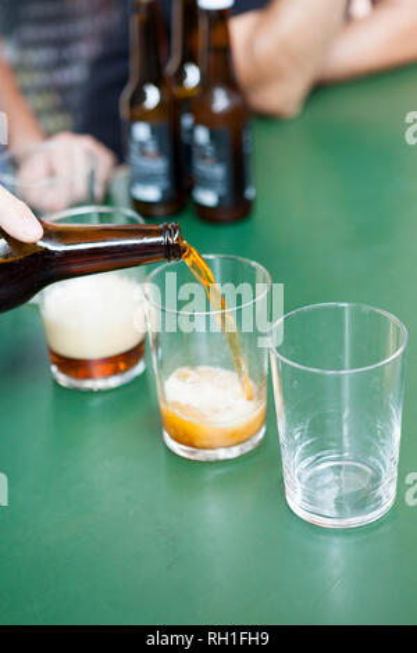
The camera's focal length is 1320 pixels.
[request] 200 centimetres — is the pint glass with beer foam at x=210, y=357 closer than that to the camera?
[reply] yes
[request] Is the beer bottle neck at x=107, y=248 at less than 37 centimetres from the camera?
[reply] no
[request] The glass base at x=341, y=493 — depth in cm? No need to be exact. Don't use digits.
[reply] eighty-three centimetres
[request] Say the depth of the spot at pixel x=92, y=496. (in cm) No need to be exact. Don't use digits.
[reply] eighty-seven centimetres
